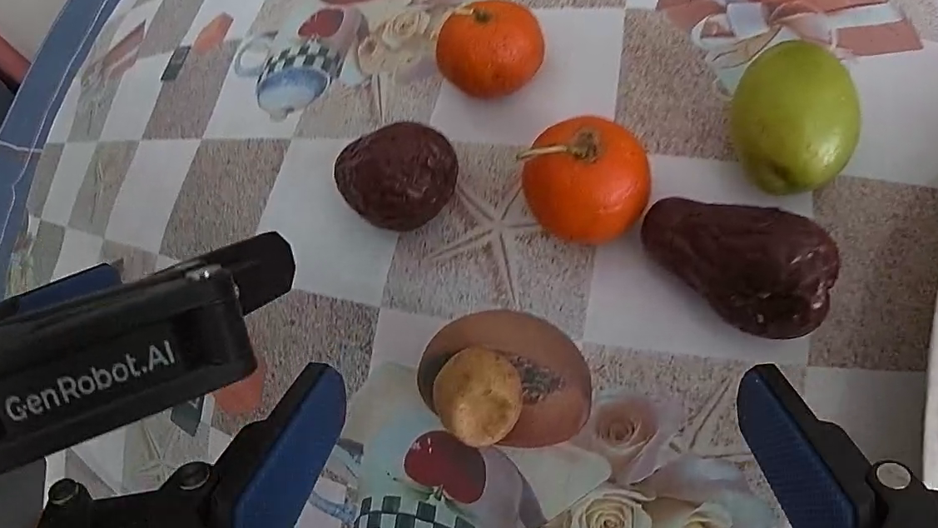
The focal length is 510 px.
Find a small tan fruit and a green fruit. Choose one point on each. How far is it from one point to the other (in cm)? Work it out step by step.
Small tan fruit: at (478, 390), depth ≈ 12.2 cm
Green fruit: at (796, 100), depth ≈ 11.6 cm
Gap in the image plane ≈ 10.9 cm
Depth gap = 12.2 − 11.6 = 0.6 cm
Total distance = √(gap in the image plane² + depth gap²) = √(10.9² + 0.6²) = 10.9 cm
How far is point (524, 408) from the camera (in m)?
0.137
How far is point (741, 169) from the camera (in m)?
0.147
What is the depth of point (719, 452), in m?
0.121
